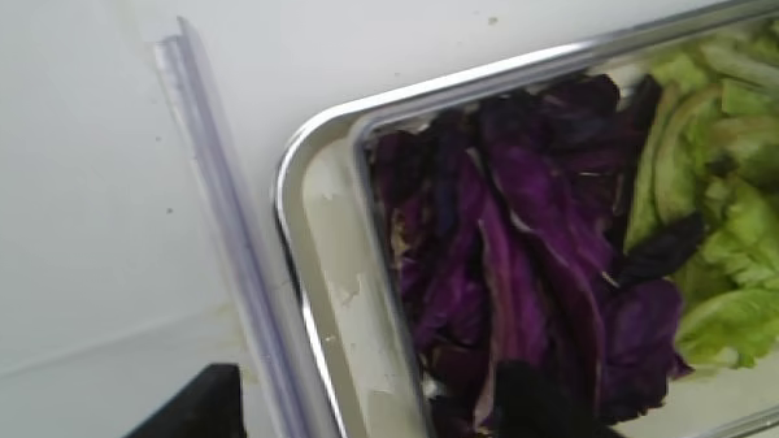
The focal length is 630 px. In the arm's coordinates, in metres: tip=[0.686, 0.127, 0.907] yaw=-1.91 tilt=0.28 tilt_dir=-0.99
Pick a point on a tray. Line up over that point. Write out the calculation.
Tray: at (356, 326)
Spot straight below the gripper: (310, 292)
Gap right in the image: about 0.016 m
Gap up in the image: about -0.013 m
Image right, in the arm's axes = (cos(yaw), sin(yaw)) = (cos(-1.91), sin(-1.91)) = (-0.333, -0.943)
Image up, in the arm's axes = (-sin(yaw), cos(yaw)) = (0.943, -0.333)
Move = gap right * image right + gap up * image up = 0.016 * (-0.333, -0.943) + (-0.013) * (0.943, -0.333) = (-0.018, -0.011) m
Goal = tip + move = (0.686, 0.127) + (-0.018, -0.011) = (0.668, 0.116) m
Length of the move = sqrt((-0.018)^2 + (-0.011)^2) = 0.021 m
Lined up to begin with (within 0.02 m)? 0.021 >= 0.02, so no
